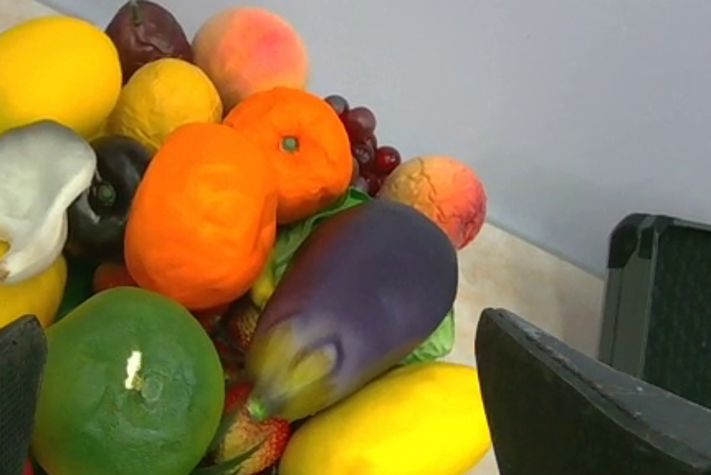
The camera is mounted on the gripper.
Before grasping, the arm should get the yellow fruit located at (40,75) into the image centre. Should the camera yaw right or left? left
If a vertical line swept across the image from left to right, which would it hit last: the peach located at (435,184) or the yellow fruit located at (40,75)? the peach
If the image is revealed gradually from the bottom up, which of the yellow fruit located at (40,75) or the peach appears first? the peach
